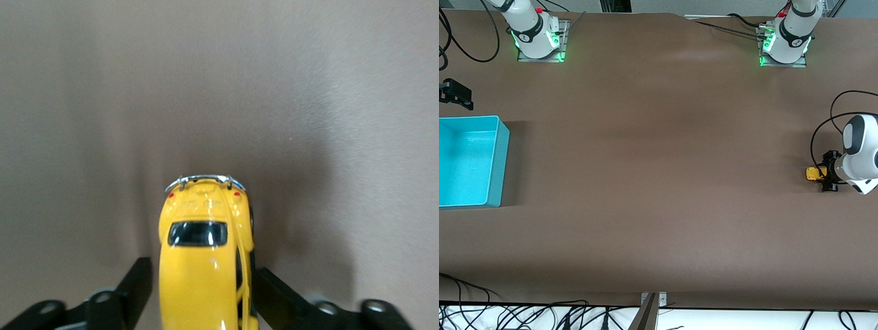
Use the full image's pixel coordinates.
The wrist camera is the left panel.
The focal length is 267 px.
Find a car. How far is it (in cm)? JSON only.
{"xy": [202, 240], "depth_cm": 11.5}
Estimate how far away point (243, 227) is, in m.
0.125
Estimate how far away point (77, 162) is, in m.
0.157
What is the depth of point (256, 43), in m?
0.131
